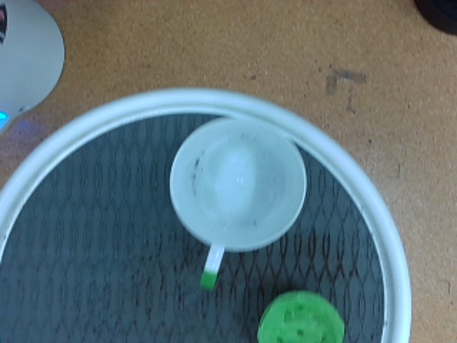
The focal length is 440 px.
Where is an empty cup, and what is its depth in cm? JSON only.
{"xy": [239, 183], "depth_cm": 30.1}
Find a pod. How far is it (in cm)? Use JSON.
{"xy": [303, 319], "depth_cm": 27.4}
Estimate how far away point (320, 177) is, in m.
0.313
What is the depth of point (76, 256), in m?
0.311
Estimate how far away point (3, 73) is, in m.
0.425
